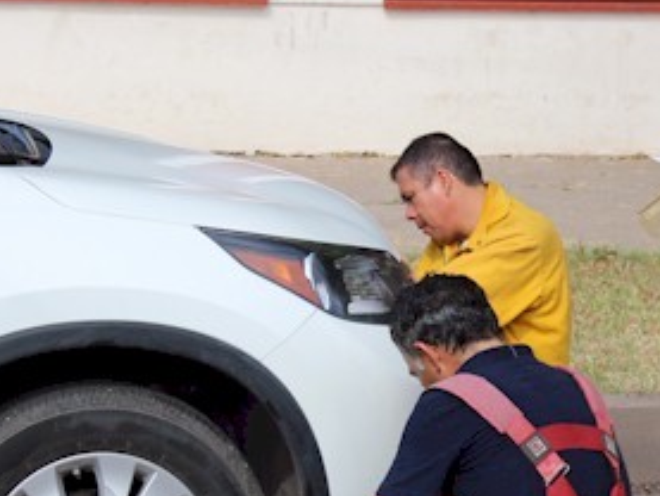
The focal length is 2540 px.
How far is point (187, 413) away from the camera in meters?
5.49

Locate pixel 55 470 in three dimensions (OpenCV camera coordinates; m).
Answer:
(-0.57, 0.47, 5.36)

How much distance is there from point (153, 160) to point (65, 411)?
3.18 ft

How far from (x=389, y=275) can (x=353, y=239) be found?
0.12 m

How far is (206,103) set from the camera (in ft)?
42.8

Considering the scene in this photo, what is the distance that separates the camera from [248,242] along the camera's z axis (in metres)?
5.54

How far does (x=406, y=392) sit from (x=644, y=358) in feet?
10.3

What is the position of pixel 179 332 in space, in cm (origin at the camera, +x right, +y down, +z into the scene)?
(-32, 18, 539)

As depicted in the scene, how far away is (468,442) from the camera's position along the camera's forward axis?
5166 millimetres

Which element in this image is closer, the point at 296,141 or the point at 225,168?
the point at 225,168

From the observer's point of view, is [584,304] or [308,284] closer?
[308,284]

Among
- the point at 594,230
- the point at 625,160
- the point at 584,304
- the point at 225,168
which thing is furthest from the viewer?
the point at 625,160

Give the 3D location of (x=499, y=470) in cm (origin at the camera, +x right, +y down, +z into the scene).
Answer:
(35, 46, 519)

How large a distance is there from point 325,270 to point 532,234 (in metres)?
0.76

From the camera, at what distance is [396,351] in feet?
18.2

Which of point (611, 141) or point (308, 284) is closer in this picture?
point (308, 284)

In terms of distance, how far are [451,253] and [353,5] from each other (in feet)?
22.9

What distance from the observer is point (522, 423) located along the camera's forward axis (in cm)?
517

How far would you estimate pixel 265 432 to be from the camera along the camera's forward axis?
5699mm

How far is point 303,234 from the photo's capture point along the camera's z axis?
5.67 m

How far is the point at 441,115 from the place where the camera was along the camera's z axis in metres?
13.2

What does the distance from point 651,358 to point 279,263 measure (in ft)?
10.7

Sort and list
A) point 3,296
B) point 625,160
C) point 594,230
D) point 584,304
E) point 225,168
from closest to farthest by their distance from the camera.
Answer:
1. point 3,296
2. point 225,168
3. point 584,304
4. point 594,230
5. point 625,160
